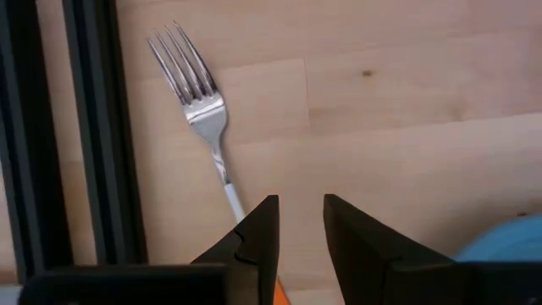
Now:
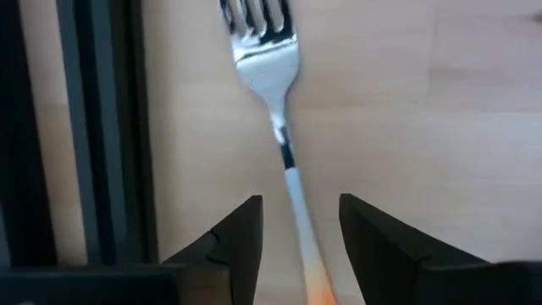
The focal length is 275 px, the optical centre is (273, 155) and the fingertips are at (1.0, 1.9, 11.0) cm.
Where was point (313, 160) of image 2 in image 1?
[243, 178]
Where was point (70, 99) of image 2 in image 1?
[84, 155]
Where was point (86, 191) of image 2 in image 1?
[96, 214]
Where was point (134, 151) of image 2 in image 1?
[126, 185]
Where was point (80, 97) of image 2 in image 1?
[90, 152]
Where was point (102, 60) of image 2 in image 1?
[102, 128]
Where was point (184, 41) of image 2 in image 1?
[154, 111]
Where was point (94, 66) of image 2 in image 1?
[98, 132]
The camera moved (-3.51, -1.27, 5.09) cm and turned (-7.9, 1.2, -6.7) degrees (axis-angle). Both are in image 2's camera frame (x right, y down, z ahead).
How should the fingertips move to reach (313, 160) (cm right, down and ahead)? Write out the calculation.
Same point in image 1: (243, 178)
Lens distortion: small
Without the rotation = (243, 178) rotated by (7.9, -1.2, 6.7) degrees = (237, 136)
Shift in x = 237 - 313 = -76 px
Pixels from centre = 237 - 273 = -36 px
Depth = (focal length * move right - pixels from centre * move ahead) / shift = (275 * (-3.51) - (-36) * 5.09) / (-76) = (-965.25 - (-183.24)) / (-76) = -782.01 / (-76) = 10.3 cm
Right of the camera = (x - centre x) * depth / focal length = (313 - 273) * 10.3 / 275 = 1.5 cm
Down from the camera = (y - centre y) * depth / focal length = (160 - 155) * 10.3 / 275 = 0.2 cm
From the fingertips = (right, down, depth) - fingertips = (1.5, 0.2, 10.3) - (1.0, 1.9, 11.0) = (0.5, -1.7, -0.7) cm
If I closed now, would that point be between the fingertips? no
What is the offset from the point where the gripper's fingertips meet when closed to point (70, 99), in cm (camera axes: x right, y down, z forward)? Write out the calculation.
Same point in image 1: (84, 155)
Lens distortion: small
Without the rotation = (84, 155) rotated by (7.9, -1.2, 6.7) degrees = (76, 93)
Shift in x = 76 - 70 = 6 px, too small to triangulate
Estimated depth ≈ 9.3 cm
Right of the camera = (x - centre x) * depth / focal length = (70 - 273) * 9.3 / 275 = -6.9 cm
Down from the camera = (y - centre y) * depth / focal length = (99 - 155) * 9.3 / 275 = -1.9 cm
From the fingertips = (right, down, depth) - fingertips = (-6.9, -1.9, 9.3) - (1.0, 1.9, 11.0) = (-7.9, -3.8, -1.7) cm
If I closed now, would that point be between the fingertips? no
